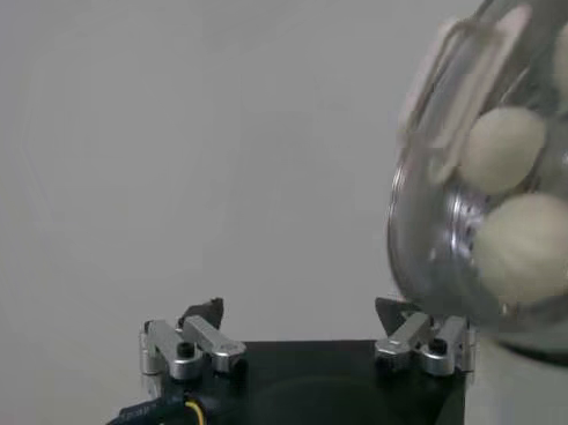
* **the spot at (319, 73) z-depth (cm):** 54.6
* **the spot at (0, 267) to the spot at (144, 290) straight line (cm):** 22.2
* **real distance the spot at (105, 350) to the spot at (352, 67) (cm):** 58.7
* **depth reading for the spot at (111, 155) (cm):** 55.3
